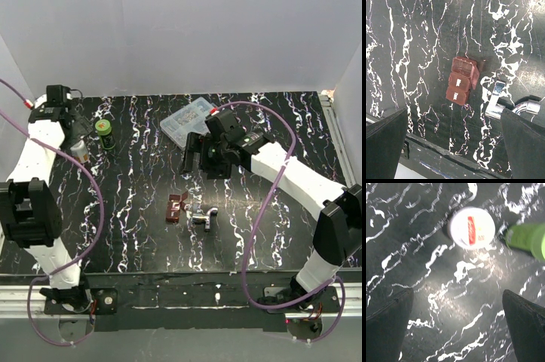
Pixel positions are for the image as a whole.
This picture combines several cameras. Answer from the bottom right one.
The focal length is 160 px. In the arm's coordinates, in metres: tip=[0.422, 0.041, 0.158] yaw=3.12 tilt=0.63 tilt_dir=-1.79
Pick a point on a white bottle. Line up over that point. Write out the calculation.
White bottle: pixel (471, 227)
Where the gripper would land: (447, 264)
Offset right in the picture ≈ 0.020 m
Offset up in the picture ≈ 0.058 m
Picture right, in the arm's axes = (cos(yaw), sin(yaw)) = (cos(3.12), sin(3.12)) = (-1.000, 0.022)
Picture up, in the arm's axes = (-sin(yaw), cos(yaw)) = (-0.022, -1.000)
Move = offset right · picture right + offset up · picture up = 0.020 · (-1.000, 0.022) + 0.058 · (-0.022, -1.000) = (-0.021, -0.058) m
New position = tip + move = (0.422, 0.041) + (-0.021, -0.058) = (0.401, -0.017) m
Distance to move = √((-0.021)² + (-0.058)²) = 0.062 m
Lined up to begin with (within 0.02 m)? 0.062 ≥ 0.02, so no
